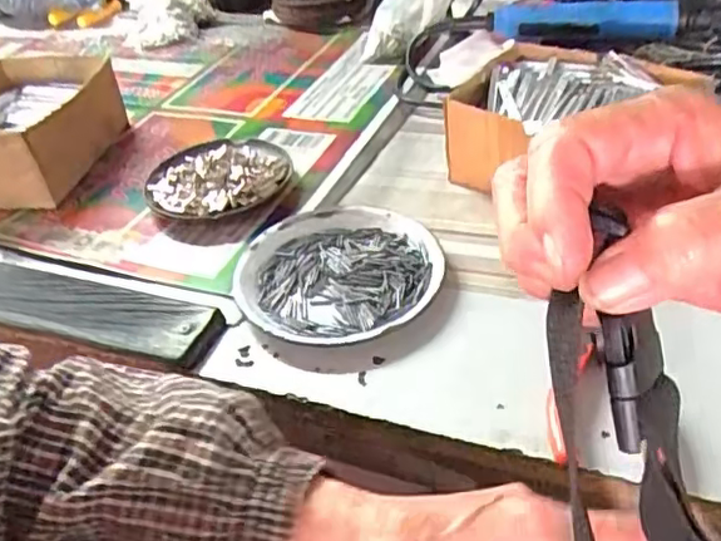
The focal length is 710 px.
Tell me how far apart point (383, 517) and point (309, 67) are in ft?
1.84

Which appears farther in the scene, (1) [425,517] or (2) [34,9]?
(2) [34,9]

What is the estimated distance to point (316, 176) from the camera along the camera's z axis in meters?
0.58

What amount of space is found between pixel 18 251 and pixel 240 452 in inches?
12.87

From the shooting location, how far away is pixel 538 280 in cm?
21.4

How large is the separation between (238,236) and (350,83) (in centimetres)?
25.5

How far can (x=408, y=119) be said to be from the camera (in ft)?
2.10

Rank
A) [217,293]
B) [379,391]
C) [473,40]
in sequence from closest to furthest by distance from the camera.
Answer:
[379,391]
[217,293]
[473,40]

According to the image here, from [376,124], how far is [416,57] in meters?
0.13

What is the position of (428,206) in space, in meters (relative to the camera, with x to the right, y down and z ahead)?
(0.052, -0.049, 0.542)

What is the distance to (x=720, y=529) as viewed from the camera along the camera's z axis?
1.086 feet

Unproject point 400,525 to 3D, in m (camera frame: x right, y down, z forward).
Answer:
(0.016, 0.099, 0.279)

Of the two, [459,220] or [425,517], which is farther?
[459,220]

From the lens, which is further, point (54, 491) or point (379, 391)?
point (379, 391)

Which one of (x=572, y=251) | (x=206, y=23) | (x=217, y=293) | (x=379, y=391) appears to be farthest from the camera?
(x=206, y=23)

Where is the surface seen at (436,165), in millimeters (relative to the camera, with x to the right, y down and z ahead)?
(62, -86, 572)

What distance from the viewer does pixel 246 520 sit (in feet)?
0.95

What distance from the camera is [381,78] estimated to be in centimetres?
71.0

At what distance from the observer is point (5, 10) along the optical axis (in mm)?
985

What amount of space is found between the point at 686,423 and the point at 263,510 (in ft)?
0.69

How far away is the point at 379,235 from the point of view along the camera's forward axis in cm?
50.3

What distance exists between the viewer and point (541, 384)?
385mm

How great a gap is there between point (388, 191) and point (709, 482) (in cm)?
31.4
